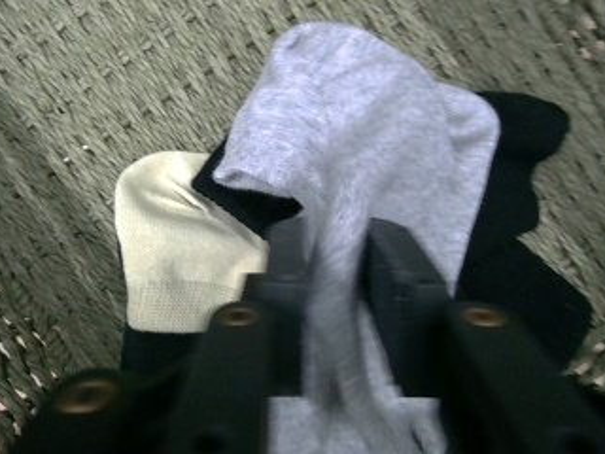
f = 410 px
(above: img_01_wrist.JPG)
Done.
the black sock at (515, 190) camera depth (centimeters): 15.8
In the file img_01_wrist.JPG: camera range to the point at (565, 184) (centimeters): 17.8
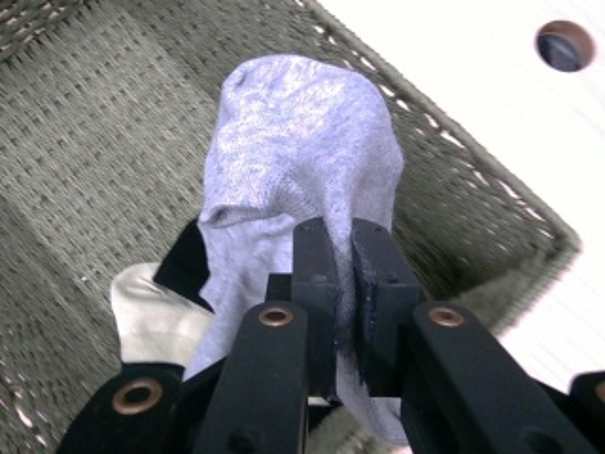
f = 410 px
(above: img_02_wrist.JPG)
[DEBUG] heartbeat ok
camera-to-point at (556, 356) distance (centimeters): 28.8
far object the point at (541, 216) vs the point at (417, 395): point at (541, 216)
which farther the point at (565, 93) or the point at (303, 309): point at (565, 93)
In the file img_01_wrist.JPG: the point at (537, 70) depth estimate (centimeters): 17.6
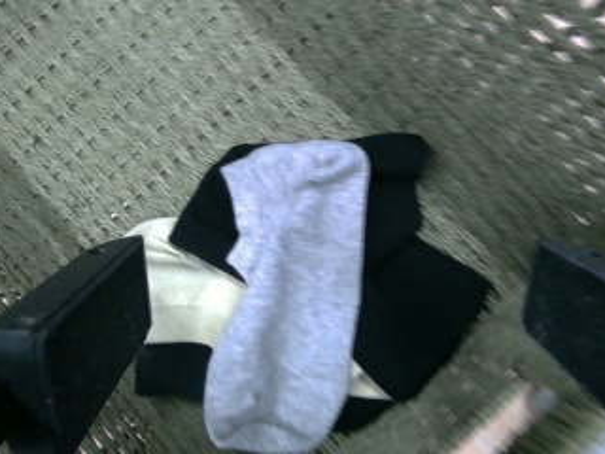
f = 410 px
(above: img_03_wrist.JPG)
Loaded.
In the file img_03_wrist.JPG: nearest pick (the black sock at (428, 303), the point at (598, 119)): point at (598, 119)
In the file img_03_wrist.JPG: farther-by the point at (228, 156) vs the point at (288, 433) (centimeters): 3.1
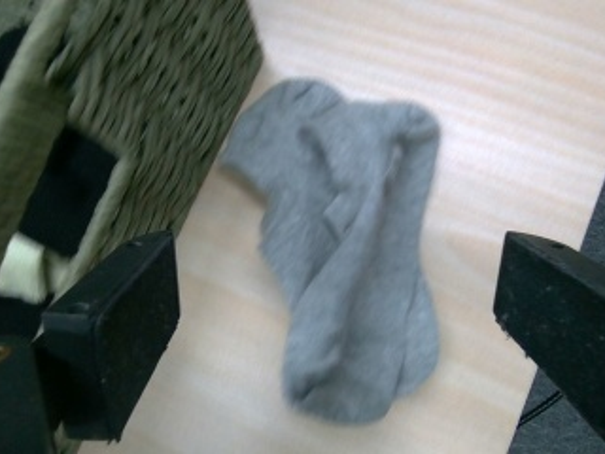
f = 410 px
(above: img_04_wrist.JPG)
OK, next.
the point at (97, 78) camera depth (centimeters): 11.4
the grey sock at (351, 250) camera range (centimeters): 17.7
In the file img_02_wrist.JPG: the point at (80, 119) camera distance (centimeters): 31.9
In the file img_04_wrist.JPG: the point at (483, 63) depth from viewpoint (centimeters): 20.7
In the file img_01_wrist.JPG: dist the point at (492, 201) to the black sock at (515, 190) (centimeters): 1.1
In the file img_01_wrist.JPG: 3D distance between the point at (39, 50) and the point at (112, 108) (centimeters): 3.8
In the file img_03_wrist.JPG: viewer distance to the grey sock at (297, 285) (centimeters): 18.9
